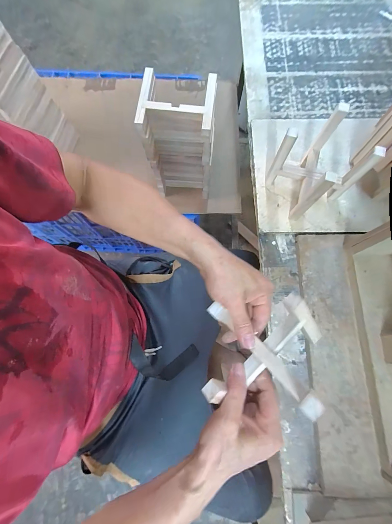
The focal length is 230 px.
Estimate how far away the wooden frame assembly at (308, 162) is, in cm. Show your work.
Edge pixels: (265, 186), (349, 106)
Real span ~ 22.7 cm
Span in pixels = sqrt((349 - 265)**2 + (186 - 106)**2) = 116 px
Depth = focal length * real span / span in pixels = 230 * 22.7 / 116 = 45.0 cm
